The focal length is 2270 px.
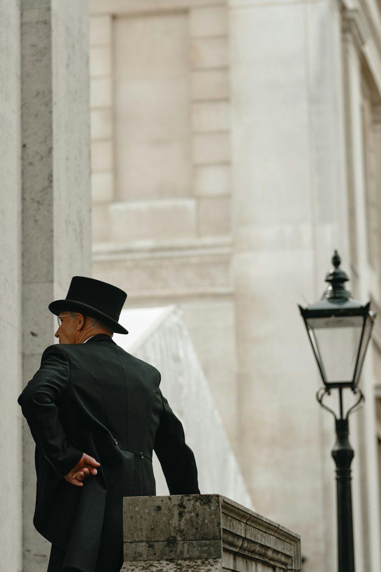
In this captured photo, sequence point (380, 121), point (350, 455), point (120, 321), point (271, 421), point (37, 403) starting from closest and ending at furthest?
1. point (37, 403)
2. point (350, 455)
3. point (120, 321)
4. point (271, 421)
5. point (380, 121)

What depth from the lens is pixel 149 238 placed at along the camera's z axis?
26911 mm

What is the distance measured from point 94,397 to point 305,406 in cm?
1719

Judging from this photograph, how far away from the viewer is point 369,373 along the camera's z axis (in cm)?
3015

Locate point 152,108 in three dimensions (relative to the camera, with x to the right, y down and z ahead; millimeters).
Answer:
(-466, -2151, 27578)

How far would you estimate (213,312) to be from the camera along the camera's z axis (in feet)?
85.7

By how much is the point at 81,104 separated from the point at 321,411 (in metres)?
11.9

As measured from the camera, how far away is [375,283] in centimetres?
3409

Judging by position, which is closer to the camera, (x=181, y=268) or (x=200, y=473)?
(x=200, y=473)

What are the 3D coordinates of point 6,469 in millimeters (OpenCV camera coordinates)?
(-930, 925, 11472)

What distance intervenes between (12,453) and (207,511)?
173 inches

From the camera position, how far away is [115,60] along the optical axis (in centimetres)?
2790

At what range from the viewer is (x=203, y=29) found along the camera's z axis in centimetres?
2732

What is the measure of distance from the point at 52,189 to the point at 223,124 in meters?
14.3

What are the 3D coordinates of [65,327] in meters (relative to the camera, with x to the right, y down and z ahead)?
(-0.47, 0.16, 8.63)

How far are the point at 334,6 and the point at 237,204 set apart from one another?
114 inches

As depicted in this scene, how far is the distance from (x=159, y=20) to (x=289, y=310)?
174 inches

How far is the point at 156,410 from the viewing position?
861 cm

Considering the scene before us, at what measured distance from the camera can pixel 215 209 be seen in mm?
26700

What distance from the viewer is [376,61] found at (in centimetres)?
3468

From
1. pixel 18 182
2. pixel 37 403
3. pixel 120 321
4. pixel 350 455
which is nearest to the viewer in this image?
pixel 37 403

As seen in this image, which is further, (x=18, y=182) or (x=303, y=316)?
(x=303, y=316)

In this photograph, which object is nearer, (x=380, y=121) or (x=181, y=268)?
(x=181, y=268)
